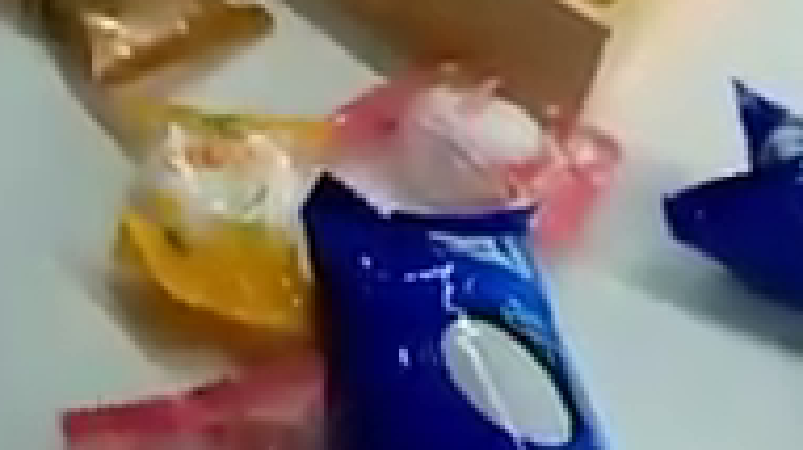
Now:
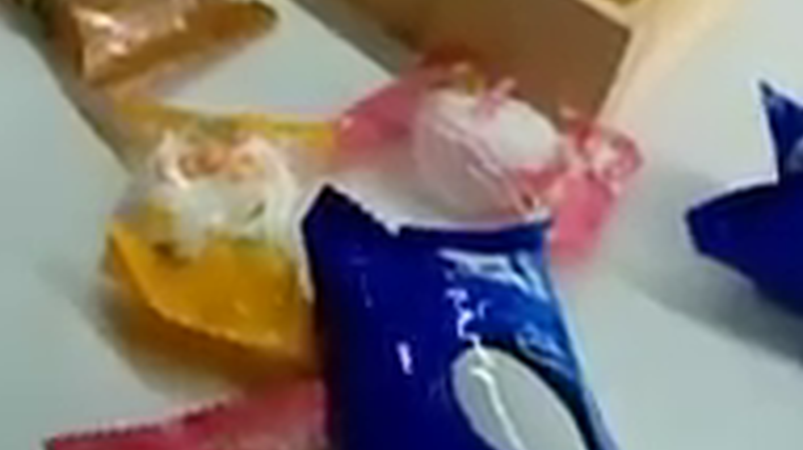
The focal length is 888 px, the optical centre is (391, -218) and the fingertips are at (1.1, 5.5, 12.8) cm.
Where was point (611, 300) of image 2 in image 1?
[597, 287]
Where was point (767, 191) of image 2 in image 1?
[739, 181]
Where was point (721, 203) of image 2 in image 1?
[695, 193]
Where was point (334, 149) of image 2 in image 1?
[330, 142]
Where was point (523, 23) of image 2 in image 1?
[506, 25]
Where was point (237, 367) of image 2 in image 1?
[242, 345]
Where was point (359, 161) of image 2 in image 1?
[353, 154]
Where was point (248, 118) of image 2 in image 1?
[249, 115]
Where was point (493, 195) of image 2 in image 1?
[480, 185]
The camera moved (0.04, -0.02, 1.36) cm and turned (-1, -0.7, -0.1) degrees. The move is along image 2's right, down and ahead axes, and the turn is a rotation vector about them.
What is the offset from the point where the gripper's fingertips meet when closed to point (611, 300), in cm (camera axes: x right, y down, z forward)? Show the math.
Same point in image 1: (597, 287)
Lens distortion: too large to triangulate
Depth by eye ~ 17.6 cm
Right of the camera ~ 5.1 cm
Down from the camera ~ 12.0 cm
Offset = (right, down, depth) - fingertips = (5.1, 12.0, 17.6) - (1.1, 5.5, 12.8) = (4.0, 6.5, 4.8) cm
Between the fingers? no
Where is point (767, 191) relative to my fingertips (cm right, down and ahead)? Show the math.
Same point in image 1: (739, 181)
Lens distortion: too large to triangulate
Depth by eye ~ 17.5 cm
Right of the camera ~ 8.6 cm
Down from the camera ~ 9.4 cm
Offset = (right, down, depth) - fingertips = (8.6, 9.4, 17.5) - (1.1, 5.5, 12.8) = (7.5, 3.9, 4.7) cm
Between the fingers? no
